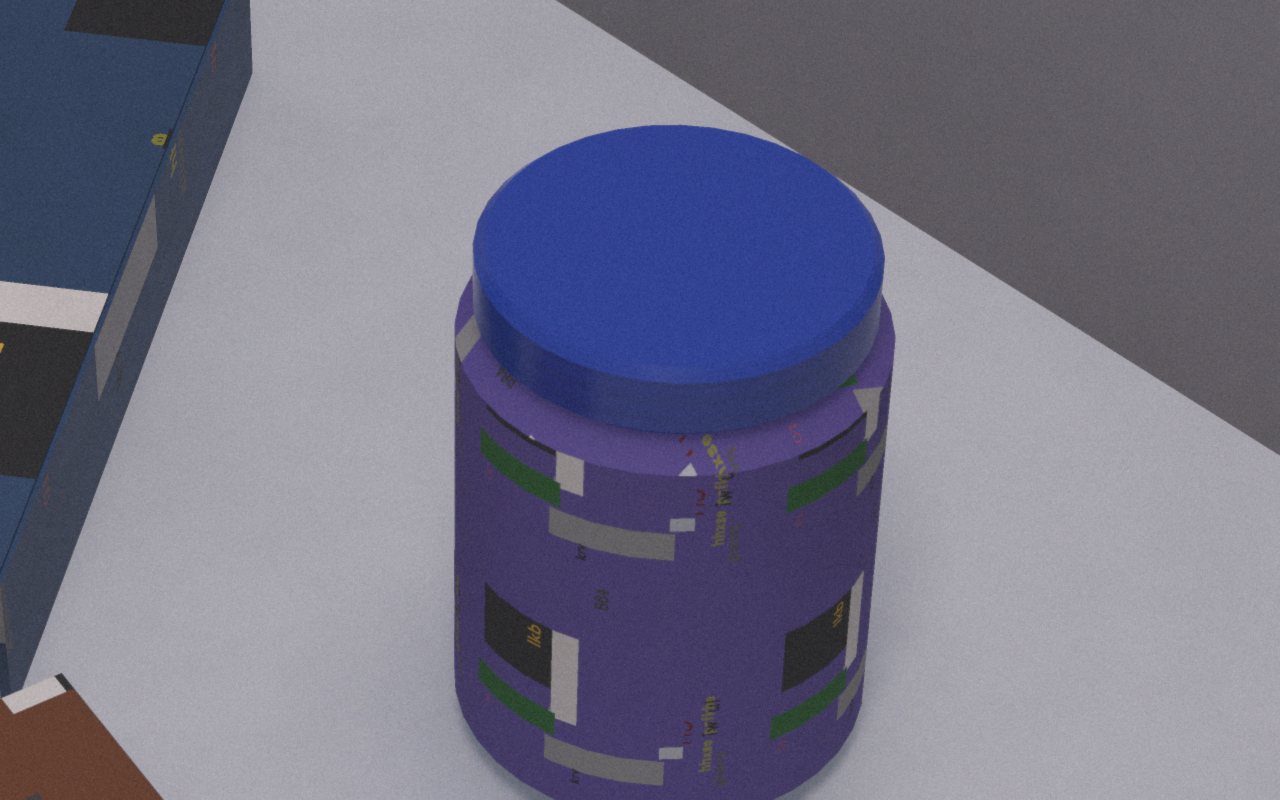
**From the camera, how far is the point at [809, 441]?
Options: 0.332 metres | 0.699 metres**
0.699 metres

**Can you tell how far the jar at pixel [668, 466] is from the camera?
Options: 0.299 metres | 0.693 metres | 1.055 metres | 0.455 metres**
0.693 metres

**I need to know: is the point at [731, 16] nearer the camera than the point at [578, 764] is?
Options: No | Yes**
No

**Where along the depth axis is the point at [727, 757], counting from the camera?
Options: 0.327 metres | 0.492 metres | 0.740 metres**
0.740 metres

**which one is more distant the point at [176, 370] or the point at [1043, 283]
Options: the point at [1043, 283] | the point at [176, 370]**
the point at [1043, 283]

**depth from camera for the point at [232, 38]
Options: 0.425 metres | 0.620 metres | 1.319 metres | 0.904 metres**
0.904 metres

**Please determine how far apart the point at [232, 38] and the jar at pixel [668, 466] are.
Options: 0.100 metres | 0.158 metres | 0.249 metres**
0.249 metres

